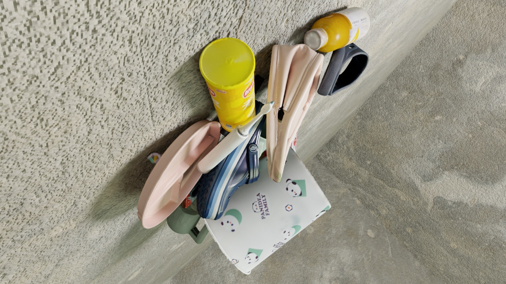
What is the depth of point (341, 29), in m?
0.67
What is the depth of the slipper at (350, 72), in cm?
79.5
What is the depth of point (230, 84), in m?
0.52
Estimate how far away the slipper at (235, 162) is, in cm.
72.2
